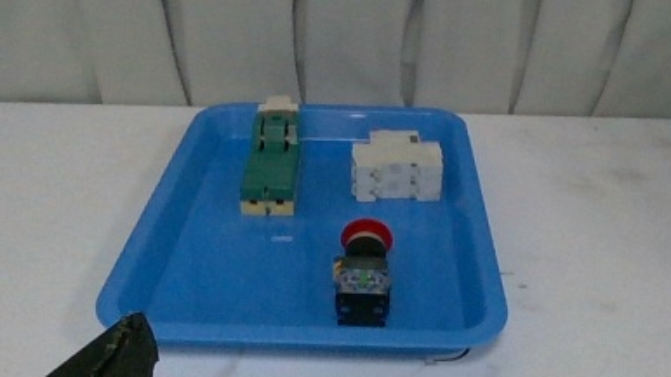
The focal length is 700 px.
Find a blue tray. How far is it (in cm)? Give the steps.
Position in the image: (207, 261)
Opposite edges: (139, 220), (490, 234)
Size in pixels = √((490 − 139)² + (234 − 220)²) = 351 px
Physical size ≈ 25.7 cm
Depth = focal length × physical size / size in pixels = 700 × 25.7 / 351 = 51.3 cm
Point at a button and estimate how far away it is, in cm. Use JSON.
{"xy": [362, 268], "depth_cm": 46.8}
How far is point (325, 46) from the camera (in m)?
0.680
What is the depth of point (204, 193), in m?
0.599
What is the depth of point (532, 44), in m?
0.685
